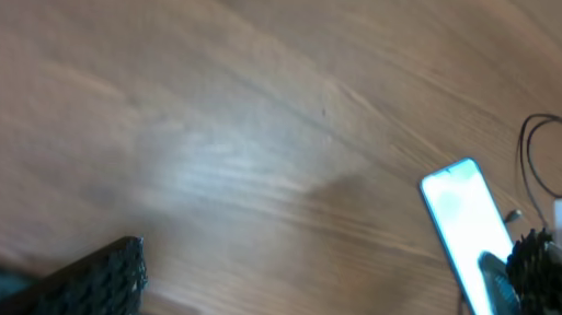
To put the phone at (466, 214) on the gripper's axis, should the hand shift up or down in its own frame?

In gripper coordinates, pointing straight at the phone at (466, 214) requires the gripper to move down.

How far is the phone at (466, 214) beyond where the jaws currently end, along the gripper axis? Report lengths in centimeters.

Counting only the direction the gripper points, the phone at (466, 214) is ahead of the jaw tips by 20.1 cm.

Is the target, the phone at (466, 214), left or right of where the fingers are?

To grasp the phone at (466, 214), the jaws have to slide right.

